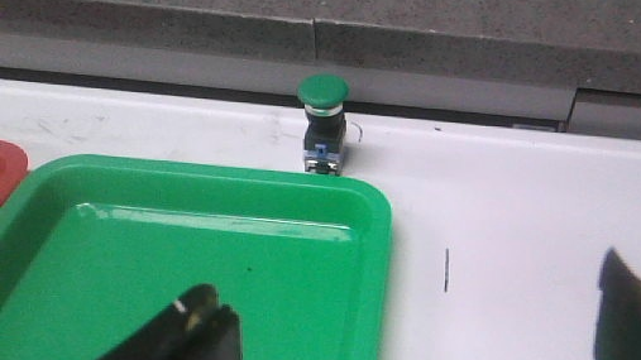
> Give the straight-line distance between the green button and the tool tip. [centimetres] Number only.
36.7
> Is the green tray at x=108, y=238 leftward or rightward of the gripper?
left
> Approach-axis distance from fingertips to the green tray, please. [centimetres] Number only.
29.5
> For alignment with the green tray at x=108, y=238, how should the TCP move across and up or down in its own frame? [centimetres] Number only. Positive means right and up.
(-21.2, -14.0)
